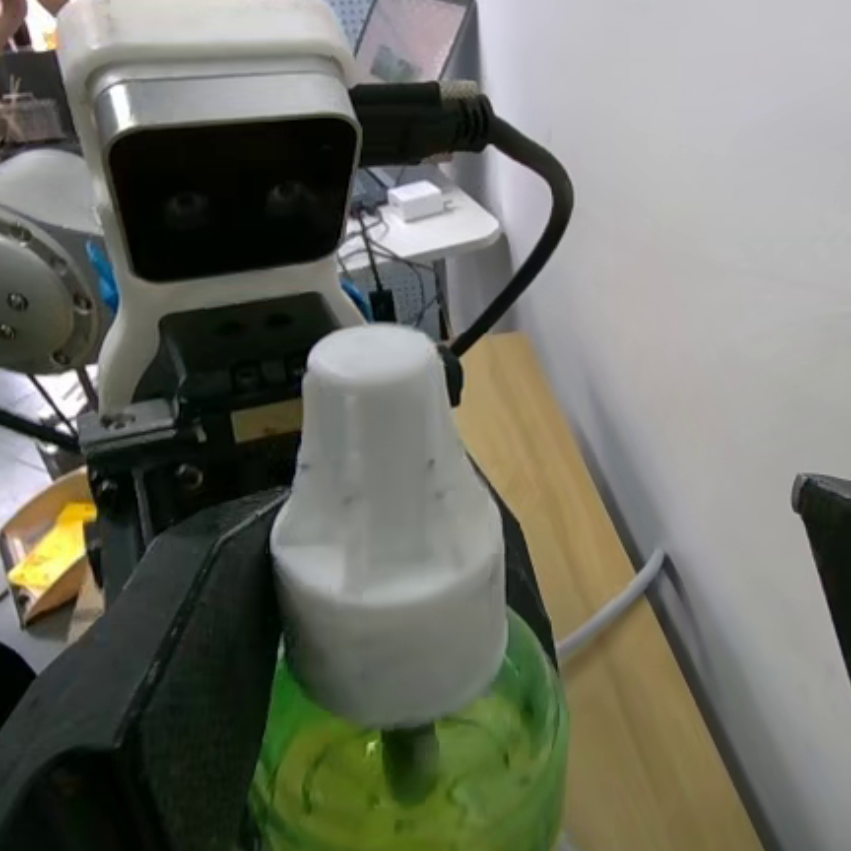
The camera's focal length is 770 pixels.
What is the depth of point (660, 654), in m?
0.374
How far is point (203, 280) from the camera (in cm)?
14.7
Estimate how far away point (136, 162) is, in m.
0.117
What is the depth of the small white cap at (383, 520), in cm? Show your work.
True size ≈ 4.5 cm
Edges: (355, 327), (413, 723)
Size in the image = √((413 - 355)² + (723 - 327)²) = 400 px
Distance from the camera = focal length · true size / size in the image = 770 · 4.5 / 400 = 8.7 cm
